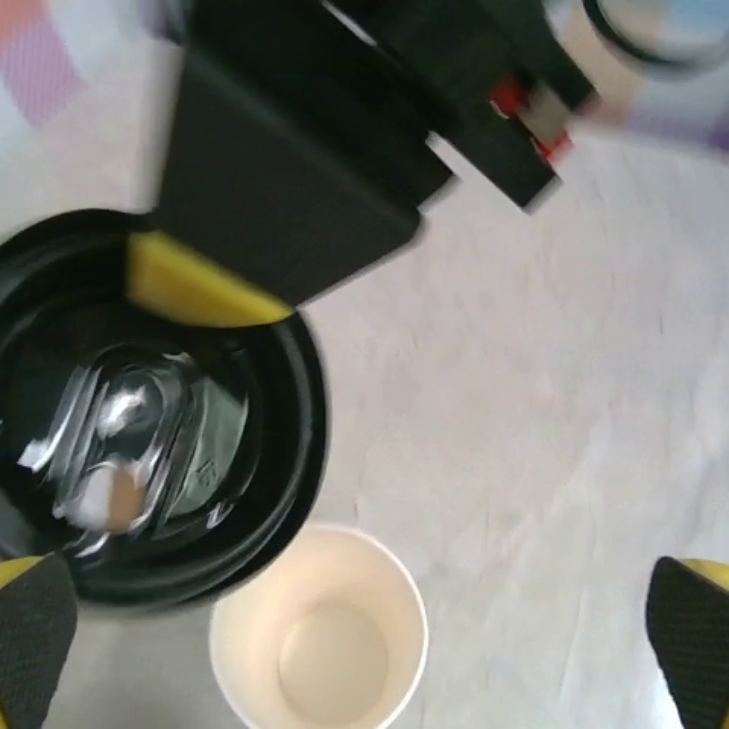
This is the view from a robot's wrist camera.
To line up with the held lid @ [122, 426], the gripper must shift left.
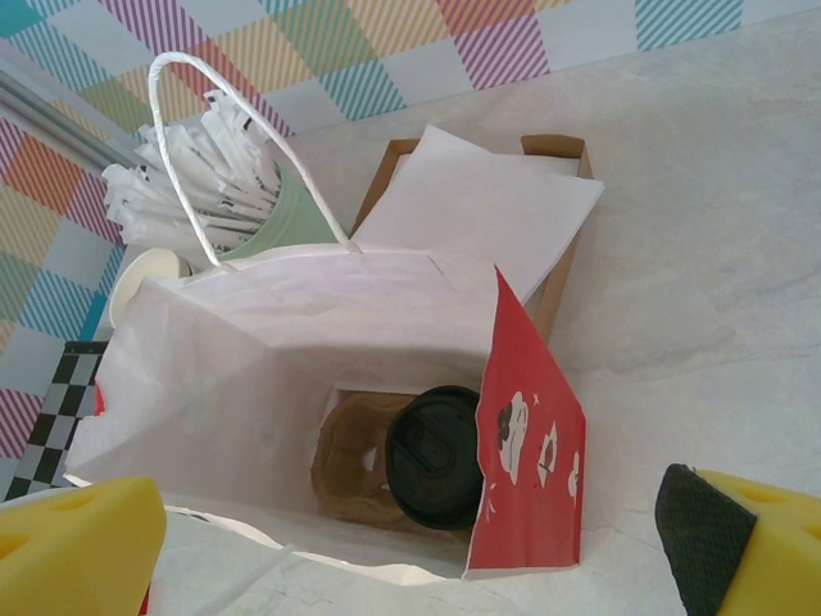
To line up with the paper bag @ [257, 347], the gripper must shift left.
